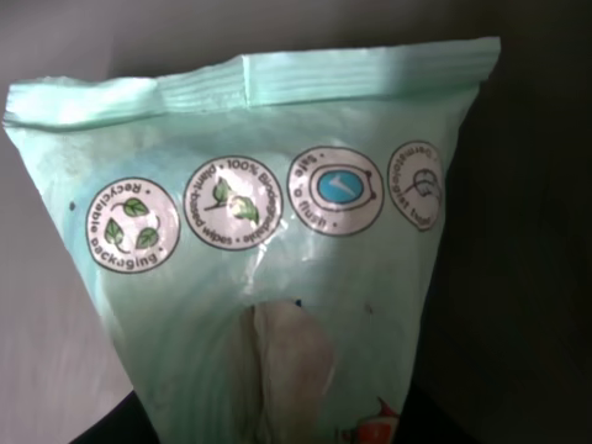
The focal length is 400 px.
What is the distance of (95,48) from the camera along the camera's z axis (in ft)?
0.373

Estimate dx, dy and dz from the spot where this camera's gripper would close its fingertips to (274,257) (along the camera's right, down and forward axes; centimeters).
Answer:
(0.2, -2.8, -2.5)

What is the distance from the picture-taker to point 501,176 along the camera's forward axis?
123mm

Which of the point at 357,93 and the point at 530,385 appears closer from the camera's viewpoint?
the point at 357,93

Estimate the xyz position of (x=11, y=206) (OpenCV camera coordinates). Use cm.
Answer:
(-8.6, -0.5, 11.6)

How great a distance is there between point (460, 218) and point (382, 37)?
5.9 centimetres

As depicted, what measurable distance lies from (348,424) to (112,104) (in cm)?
7.7

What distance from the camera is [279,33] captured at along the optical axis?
4.59 inches

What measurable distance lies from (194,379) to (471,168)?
0.327ft

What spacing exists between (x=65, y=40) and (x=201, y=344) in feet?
0.333

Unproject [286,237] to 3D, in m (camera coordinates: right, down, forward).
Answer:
(-0.002, 0.003, 0.070)

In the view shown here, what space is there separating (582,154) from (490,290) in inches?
1.93

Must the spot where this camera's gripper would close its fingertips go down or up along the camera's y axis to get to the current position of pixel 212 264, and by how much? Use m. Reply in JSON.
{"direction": "up", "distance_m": 0.027}

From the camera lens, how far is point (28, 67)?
0.113 m

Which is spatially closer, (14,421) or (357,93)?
(357,93)

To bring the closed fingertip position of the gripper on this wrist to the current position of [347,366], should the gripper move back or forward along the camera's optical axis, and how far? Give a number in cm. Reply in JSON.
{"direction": "back", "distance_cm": 3.0}

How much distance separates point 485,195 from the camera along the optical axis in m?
0.123

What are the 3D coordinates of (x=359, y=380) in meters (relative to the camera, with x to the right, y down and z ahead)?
(0.010, 0.026, 0.065)

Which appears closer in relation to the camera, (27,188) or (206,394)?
(206,394)

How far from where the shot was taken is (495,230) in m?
0.124

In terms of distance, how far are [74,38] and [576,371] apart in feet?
0.599

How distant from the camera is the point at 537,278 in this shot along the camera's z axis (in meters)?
0.126

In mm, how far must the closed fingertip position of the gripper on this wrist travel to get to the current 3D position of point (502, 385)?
79

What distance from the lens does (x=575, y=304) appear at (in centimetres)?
12.7

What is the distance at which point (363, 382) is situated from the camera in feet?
0.213
